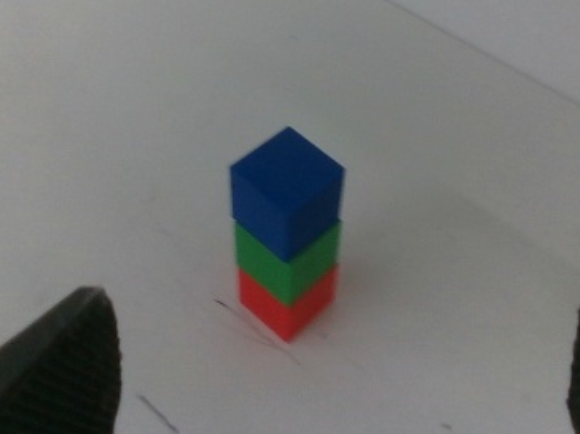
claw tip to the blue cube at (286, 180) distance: 31.7 cm.
